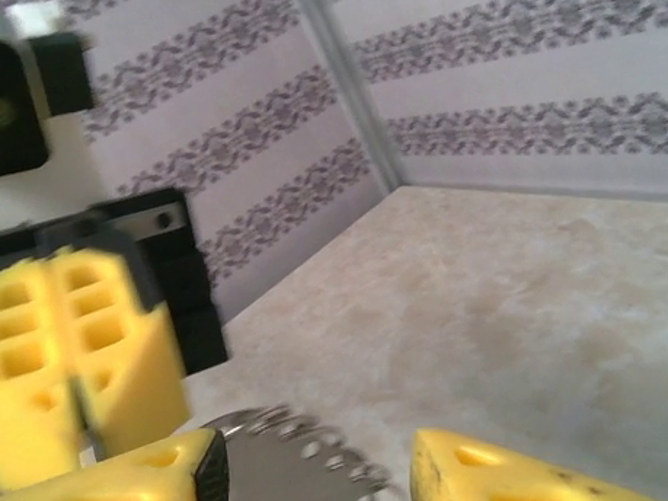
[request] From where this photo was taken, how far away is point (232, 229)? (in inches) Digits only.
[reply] 34.0
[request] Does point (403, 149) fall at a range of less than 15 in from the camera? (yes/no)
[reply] no
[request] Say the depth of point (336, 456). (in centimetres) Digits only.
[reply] 50.3
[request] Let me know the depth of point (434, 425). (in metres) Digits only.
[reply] 0.483
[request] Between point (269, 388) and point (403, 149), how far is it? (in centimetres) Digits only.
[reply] 48.6
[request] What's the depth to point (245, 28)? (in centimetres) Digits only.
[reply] 83.2
